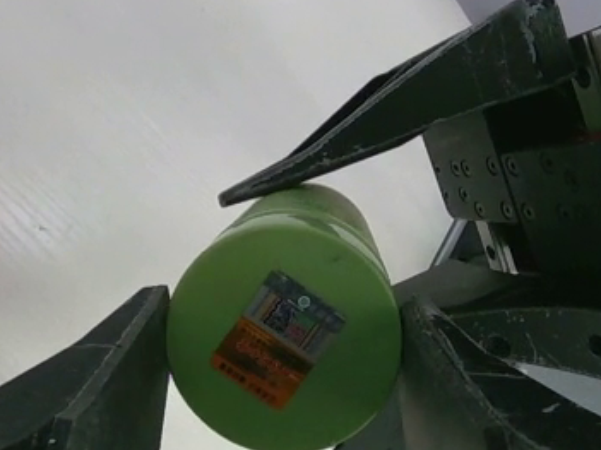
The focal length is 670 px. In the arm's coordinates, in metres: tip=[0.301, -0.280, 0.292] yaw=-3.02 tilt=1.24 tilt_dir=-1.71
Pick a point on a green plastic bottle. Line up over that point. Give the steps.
Green plastic bottle: pixel (281, 327)
Where the gripper would land: (281, 311)
Gap right in the image ~ -0.008 m
Gap up in the image ~ -0.006 m
Image right, in the arm's axes = (cos(yaw), sin(yaw)) = (cos(-3.02), sin(-3.02)) = (-0.993, -0.121)
Image up, in the arm's axes = (-sin(yaw), cos(yaw)) = (0.121, -0.993)
Move = gap right * image right + gap up * image up = -0.008 * (-0.993, -0.121) + (-0.006) * (0.121, -0.993) = (0.007, 0.007) m
Goal = tip + move = (0.301, -0.280) + (0.007, 0.007) = (0.308, -0.273) m
Distance to move = sqrt(0.007**2 + 0.007**2) = 0.010 m
Already lined up (within 0.02 m)? 0.010 < 0.02, so yes
